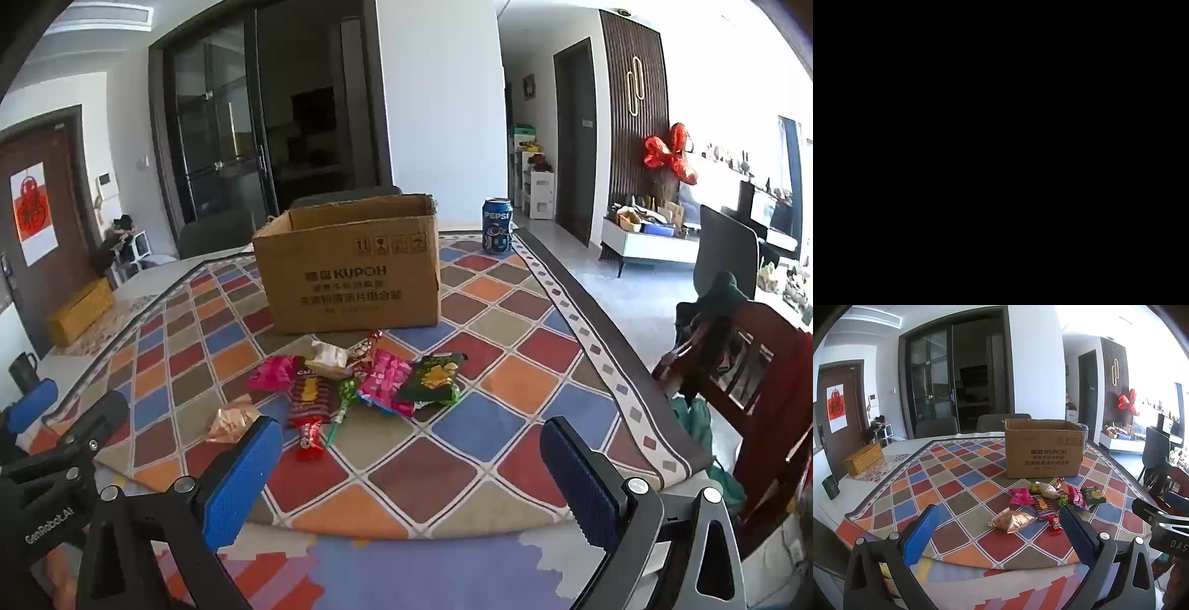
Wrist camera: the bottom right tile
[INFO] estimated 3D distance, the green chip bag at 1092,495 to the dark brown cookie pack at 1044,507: 12.4 centimeters
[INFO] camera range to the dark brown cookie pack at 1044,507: 30.9 centimeters
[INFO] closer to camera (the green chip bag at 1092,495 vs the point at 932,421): The green chip bag at 1092,495
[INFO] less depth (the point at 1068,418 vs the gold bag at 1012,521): The gold bag at 1012,521
